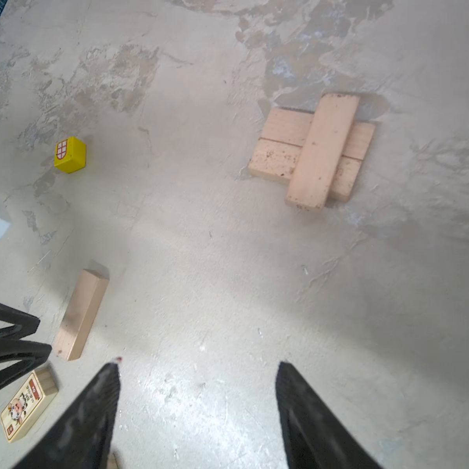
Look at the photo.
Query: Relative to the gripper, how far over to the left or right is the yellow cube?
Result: Left 137 mm.
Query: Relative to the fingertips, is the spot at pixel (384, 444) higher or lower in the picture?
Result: Lower.
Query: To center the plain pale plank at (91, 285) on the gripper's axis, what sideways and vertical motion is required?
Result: Left 97 mm, down 67 mm.
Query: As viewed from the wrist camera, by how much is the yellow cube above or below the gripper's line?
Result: Up 28 mm.
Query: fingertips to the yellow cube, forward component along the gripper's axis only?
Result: 238 mm.
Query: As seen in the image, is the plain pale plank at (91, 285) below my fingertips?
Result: No.
